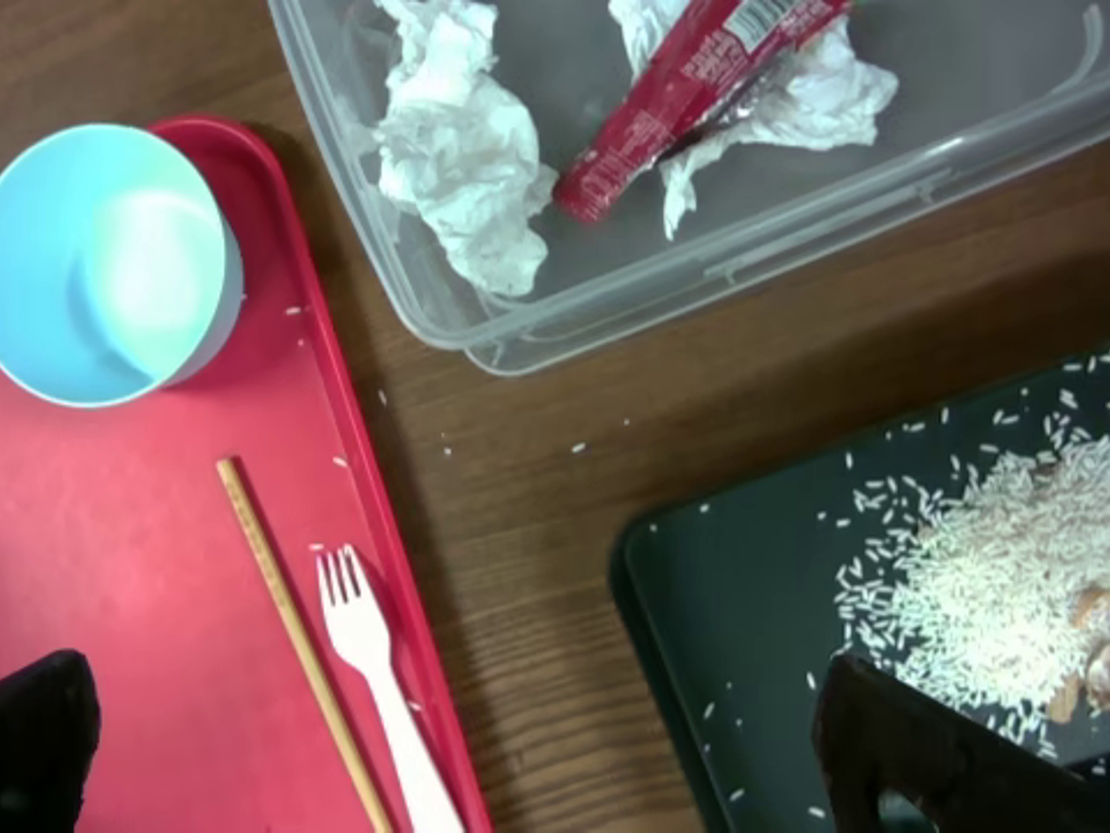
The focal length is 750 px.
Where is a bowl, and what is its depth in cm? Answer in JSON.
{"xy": [102, 262], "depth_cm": 35.8}
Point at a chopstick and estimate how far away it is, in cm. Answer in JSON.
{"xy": [294, 635], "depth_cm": 33.8}
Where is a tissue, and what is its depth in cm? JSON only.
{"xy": [463, 139], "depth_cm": 29.8}
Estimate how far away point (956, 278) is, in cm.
30.7
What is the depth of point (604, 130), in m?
0.301
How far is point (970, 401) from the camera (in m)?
0.304
